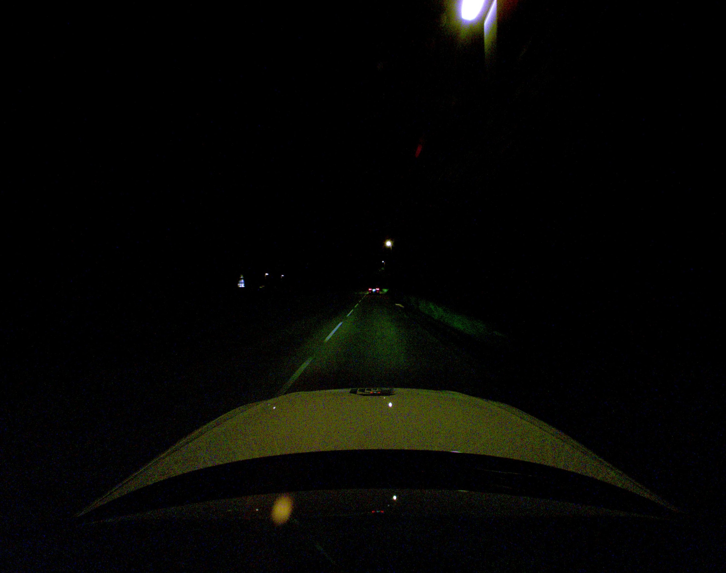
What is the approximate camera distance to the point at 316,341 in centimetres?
779

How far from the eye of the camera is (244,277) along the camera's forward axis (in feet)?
46.3

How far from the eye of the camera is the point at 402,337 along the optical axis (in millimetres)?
8023

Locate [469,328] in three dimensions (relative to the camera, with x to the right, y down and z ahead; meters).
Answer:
(2.65, 1.13, 7.13)

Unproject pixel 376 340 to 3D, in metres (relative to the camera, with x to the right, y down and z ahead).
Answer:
(0.25, 1.56, 7.76)

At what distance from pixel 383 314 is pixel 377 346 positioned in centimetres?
778

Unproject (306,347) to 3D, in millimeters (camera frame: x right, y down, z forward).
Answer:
(-1587, 1595, 6991)

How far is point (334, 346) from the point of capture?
7.00m

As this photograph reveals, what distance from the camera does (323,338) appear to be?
8140 mm

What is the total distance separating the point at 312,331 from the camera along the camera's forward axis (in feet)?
31.1

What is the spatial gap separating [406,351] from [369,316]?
7697mm

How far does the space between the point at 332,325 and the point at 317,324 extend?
2.72 ft

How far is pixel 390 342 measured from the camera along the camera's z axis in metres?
7.40

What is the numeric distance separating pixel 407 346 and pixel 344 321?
5.88 m

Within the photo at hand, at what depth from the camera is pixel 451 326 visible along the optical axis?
8650mm

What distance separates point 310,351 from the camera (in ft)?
21.6
